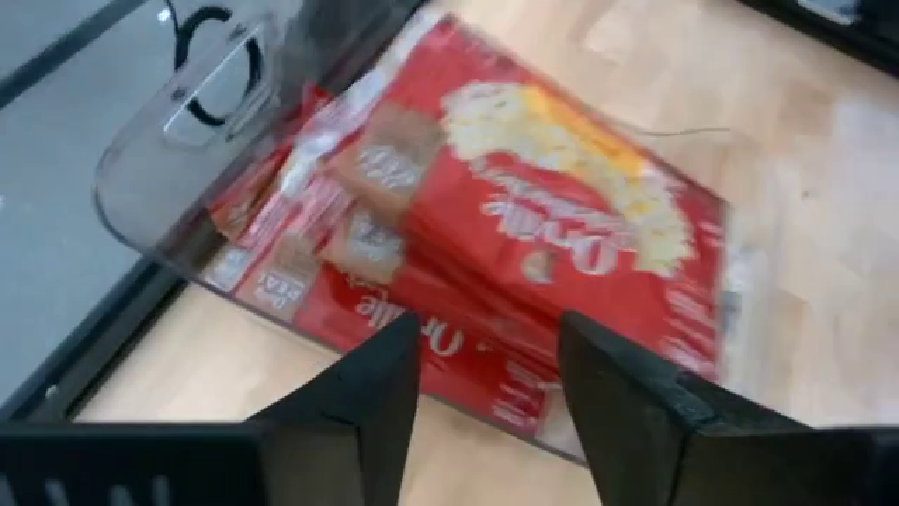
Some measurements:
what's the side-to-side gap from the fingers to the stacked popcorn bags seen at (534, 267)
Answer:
Right: 1.8 centimetres.
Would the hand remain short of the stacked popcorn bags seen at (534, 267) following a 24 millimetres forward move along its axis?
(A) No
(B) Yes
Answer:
B
